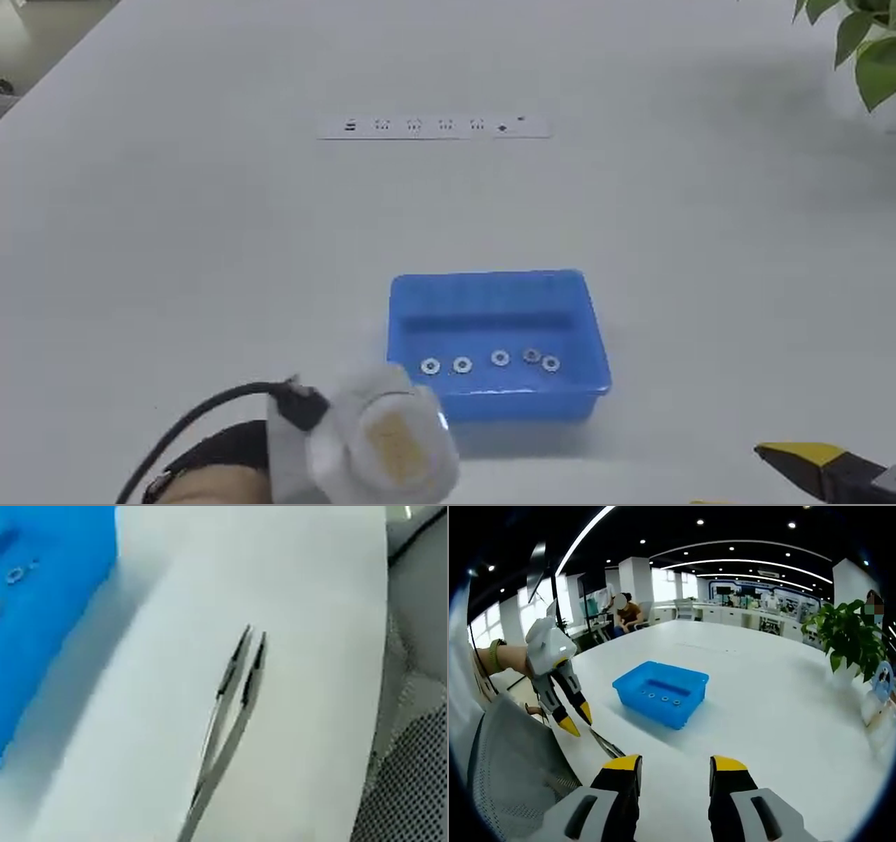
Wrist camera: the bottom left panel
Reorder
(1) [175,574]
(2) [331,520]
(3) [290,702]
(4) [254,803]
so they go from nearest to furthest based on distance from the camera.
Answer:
(4) [254,803] → (3) [290,702] → (1) [175,574] → (2) [331,520]

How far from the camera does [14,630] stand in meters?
0.112

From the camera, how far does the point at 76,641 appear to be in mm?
164

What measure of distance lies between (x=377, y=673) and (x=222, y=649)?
3.76 inches

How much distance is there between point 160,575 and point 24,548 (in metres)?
0.102

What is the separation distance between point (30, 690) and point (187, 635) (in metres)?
0.087

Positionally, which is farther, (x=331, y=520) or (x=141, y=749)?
(x=331, y=520)

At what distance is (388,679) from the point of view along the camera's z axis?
0.217 m

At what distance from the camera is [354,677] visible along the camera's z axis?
18.2 centimetres

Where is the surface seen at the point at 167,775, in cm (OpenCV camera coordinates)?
(-2.5, 4.5, 14.2)

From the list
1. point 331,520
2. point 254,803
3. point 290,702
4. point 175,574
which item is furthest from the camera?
point 331,520

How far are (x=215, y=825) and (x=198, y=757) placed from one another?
32mm

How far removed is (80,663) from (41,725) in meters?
0.038

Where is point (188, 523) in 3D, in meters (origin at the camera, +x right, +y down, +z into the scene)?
(-0.024, -0.107, 0.217)

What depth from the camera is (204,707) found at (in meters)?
0.159

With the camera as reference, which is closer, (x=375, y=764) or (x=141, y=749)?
(x=141, y=749)

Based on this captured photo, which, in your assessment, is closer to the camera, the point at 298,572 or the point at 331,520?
the point at 298,572

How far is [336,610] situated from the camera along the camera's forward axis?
0.202 metres

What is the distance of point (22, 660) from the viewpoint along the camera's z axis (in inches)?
4.94

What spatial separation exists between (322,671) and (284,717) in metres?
0.037

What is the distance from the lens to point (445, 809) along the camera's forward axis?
0.157 m

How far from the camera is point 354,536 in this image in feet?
0.805

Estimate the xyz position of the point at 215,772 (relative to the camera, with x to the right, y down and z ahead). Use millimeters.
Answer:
(-3, 45, 146)
